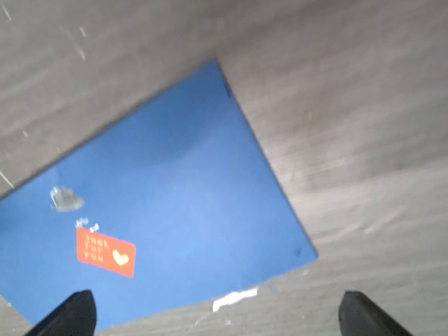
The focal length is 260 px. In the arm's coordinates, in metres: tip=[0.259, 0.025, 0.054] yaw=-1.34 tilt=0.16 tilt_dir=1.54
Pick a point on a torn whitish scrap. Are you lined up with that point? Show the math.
Torn whitish scrap: pixel (65, 198)
Spot straight below the gripper: (241, 219)
Error right in the picture ≈ -0.099 m
Error up in the picture ≈ 0.003 m
Picture right, in the arm's axes = (cos(yaw), sin(yaw)) = (cos(-1.34), sin(-1.34)) = (0.229, -0.973)
Picture up, in the arm's axes = (-sin(yaw), cos(yaw)) = (0.973, 0.229)
Move = error right · picture right + error up · picture up = -0.099 · (0.229, -0.973) + 0.003 · (0.973, 0.229) = (-0.020, 0.097) m
Goal = tip + move = (0.259, 0.025) + (-0.020, 0.097) = (0.239, 0.122) m
Distance to move = √((-0.020)² + 0.097²) = 0.099 m
Lined up (within 0.02 m)? 0.099 ≥ 0.02, so no
